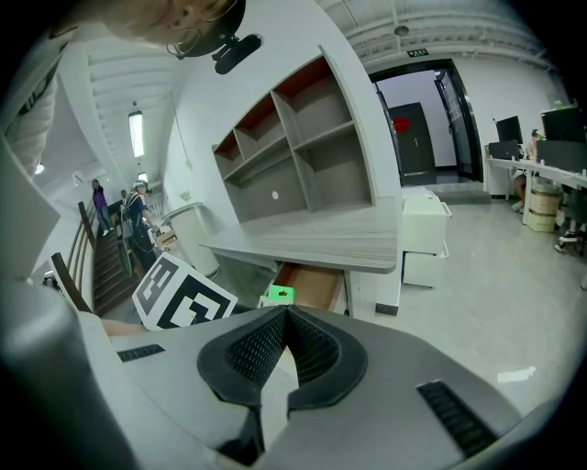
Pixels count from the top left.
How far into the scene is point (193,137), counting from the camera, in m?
1.061 m.

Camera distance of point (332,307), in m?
0.240 m.

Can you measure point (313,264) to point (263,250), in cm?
16.2 cm.

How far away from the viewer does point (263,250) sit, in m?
0.354 m.

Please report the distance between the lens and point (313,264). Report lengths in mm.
236 mm.

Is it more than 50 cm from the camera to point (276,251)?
No.

